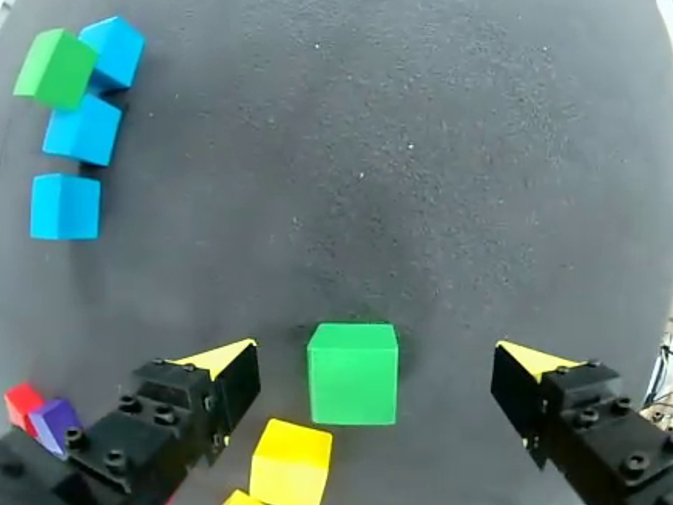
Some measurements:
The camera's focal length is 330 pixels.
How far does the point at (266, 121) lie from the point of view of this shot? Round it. 13 centimeters.
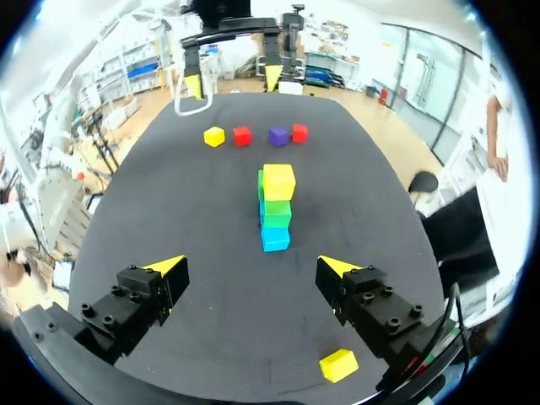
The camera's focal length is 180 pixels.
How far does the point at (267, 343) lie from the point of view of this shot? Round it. 15 centimeters.
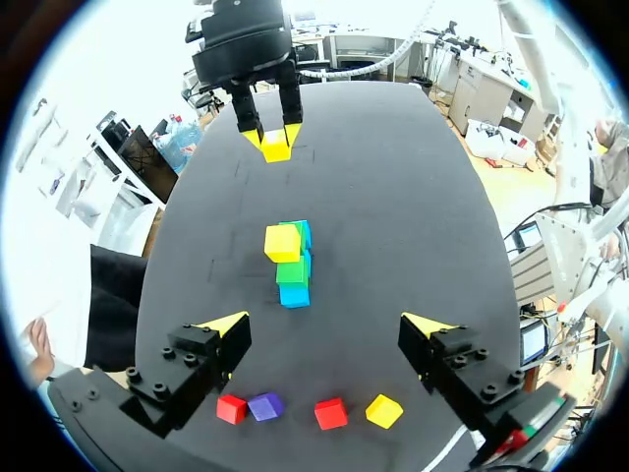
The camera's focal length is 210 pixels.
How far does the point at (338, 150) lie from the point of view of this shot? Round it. 38 centimeters.
